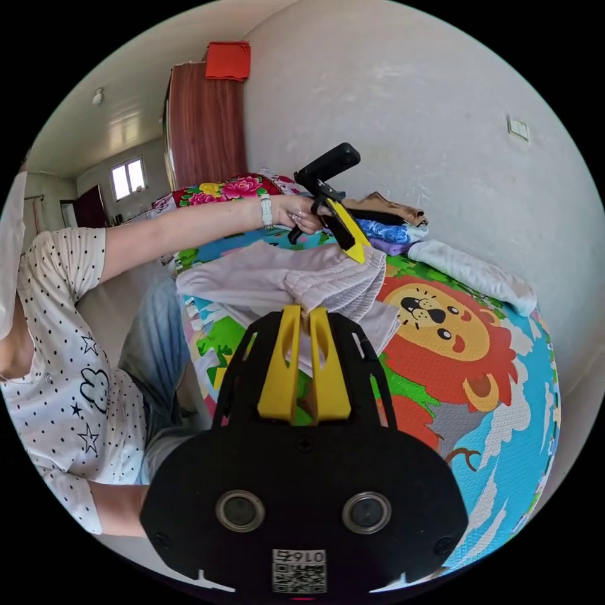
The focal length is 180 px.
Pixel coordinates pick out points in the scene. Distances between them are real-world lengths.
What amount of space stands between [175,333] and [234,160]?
1768 millimetres

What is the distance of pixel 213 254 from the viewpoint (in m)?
0.69

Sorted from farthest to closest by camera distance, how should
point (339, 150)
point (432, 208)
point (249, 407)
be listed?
1. point (432, 208)
2. point (339, 150)
3. point (249, 407)

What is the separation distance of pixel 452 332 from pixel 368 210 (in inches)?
21.80

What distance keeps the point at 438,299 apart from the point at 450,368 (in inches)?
8.78

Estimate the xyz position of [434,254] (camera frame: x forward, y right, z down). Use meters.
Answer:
(0.502, 0.452, -0.181)

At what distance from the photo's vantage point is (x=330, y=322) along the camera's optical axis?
0.332 ft

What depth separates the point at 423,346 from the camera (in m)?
0.27

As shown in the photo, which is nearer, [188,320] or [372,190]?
[188,320]

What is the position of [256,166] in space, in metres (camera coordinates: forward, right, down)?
(1.416, -0.480, -1.417)

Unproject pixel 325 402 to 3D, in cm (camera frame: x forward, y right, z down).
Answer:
(6.2, 0.8, 3.6)

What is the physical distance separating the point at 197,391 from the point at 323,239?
106.1 cm

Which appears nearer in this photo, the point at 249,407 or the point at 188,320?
the point at 249,407

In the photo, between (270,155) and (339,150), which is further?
(270,155)

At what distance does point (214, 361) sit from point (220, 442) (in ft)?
0.91

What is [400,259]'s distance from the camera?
57.7 centimetres

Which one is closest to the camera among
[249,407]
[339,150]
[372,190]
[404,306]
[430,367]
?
[249,407]

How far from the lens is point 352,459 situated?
0.04 metres

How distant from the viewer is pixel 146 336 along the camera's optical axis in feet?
1.50

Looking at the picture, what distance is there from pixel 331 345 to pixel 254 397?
44mm

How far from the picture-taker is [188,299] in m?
0.44

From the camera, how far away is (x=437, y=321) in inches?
12.53

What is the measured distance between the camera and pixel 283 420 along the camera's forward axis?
5.7 cm
